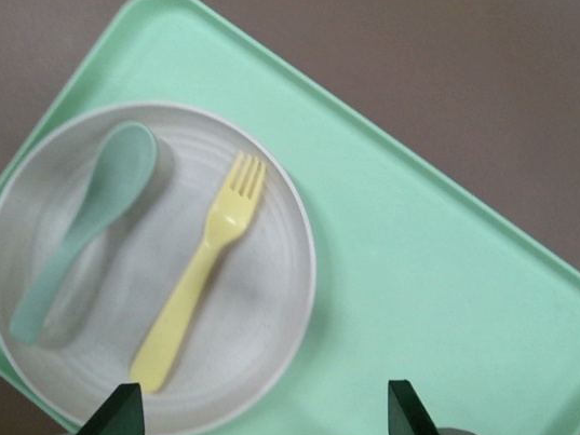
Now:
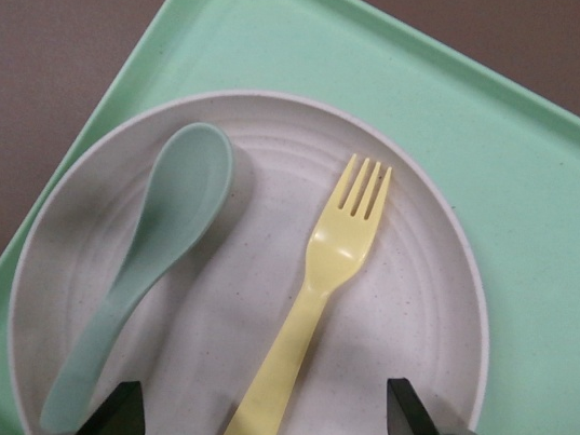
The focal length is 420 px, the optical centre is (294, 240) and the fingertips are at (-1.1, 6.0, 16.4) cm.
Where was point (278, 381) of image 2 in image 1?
[182, 308]
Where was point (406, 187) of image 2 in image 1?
[274, 177]
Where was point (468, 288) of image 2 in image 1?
[306, 247]
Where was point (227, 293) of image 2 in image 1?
[150, 244]
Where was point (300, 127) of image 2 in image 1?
[206, 131]
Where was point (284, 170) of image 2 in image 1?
[195, 159]
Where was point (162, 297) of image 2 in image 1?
[103, 246]
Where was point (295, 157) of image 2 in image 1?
[203, 150]
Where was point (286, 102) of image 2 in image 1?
[195, 113]
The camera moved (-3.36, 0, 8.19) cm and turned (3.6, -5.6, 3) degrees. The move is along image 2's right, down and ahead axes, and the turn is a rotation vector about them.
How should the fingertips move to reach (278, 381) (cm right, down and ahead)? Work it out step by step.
Same point in image 1: (182, 308)
Lens distortion: small
Corrected for the turn = (182, 308) rotated by (-3.6, 5.6, -3) degrees = (228, 338)
Shift in x = 228 - 278 = -50 px
Pixels from centre = 228 - 294 = -66 px
Depth = (focal length * move right - pixels from centre * move ahead) / shift = (420 * (-3.36) - (-66) * 8.19) / (-50) = (-1411.2 - (-540.54)) / (-50) = -870.66 / (-50) = 17.4 cm
Right of the camera = (x - centre x) * depth / focal length = (278 - 294) * 17.4 / 420 = -0.7 cm
Down from the camera = (y - centre y) * depth / focal length = (381 - 240) * 17.4 / 420 = 5.8 cm
From the fingertips = (right, down, depth) - fingertips = (-0.7, 5.8, 17.4) - (-1.1, 6.0, 16.4) = (0.4, -0.2, 1.0) cm
If I closed now, would that point be between the fingertips? maybe
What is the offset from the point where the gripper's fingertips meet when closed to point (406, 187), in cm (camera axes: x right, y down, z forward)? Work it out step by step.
Same point in image 1: (274, 177)
Lens distortion: small
Corrected for the turn = (274, 177) rotated by (-3.6, 5.6, -3) degrees = (313, 204)
Shift in x = 313 - 406 = -93 px
Pixels from centre = 313 - 294 = 19 px
Depth = (focal length * move right - pixels from centre * move ahead) / shift = (420 * (-3.36) - 19 * 8.19) / (-93) = (-1411.2 - 155.61) / (-93) = -1566.81 / (-93) = 16.8 cm
Right of the camera = (x - centre x) * depth / focal length = (406 - 294) * 16.8 / 420 = 4.5 cm
Down from the camera = (y - centre y) * depth / focal length = (187 - 240) * 16.8 / 420 = -2.1 cm
From the fingertips = (right, down, depth) - fingertips = (4.5, -2.1, 16.8) - (-1.1, 6.0, 16.4) = (5.6, -8.1, 0.4) cm
If I closed now, would that point be between the fingertips? no
